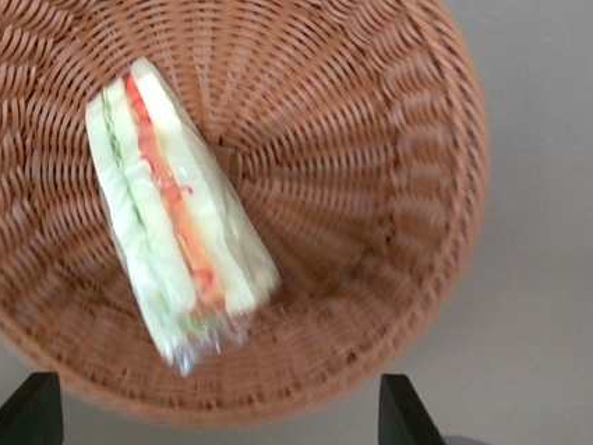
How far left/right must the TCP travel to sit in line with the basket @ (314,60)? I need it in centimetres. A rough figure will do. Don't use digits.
Right: four centimetres
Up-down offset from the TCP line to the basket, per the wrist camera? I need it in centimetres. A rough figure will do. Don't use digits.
Up: eleven centimetres
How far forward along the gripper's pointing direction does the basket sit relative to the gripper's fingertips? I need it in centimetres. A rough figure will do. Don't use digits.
Sixteen centimetres
